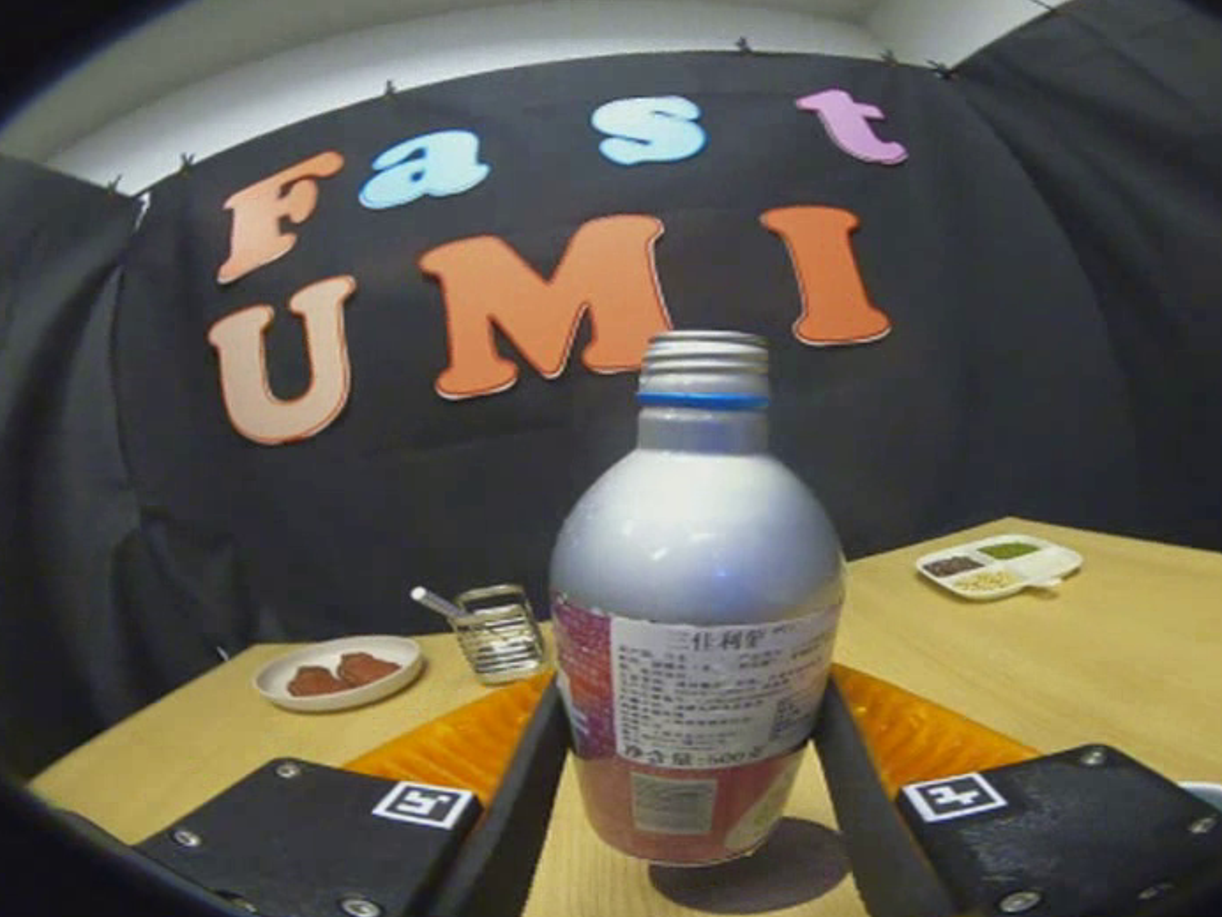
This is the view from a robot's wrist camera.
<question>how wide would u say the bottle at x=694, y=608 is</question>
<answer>2.4 inches.</answer>
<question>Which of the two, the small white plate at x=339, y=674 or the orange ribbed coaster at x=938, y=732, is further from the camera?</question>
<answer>The small white plate.</answer>
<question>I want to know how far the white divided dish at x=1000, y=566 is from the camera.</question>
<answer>23.6 inches.</answer>
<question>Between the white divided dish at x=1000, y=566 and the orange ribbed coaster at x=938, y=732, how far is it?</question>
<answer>23.9 inches.</answer>
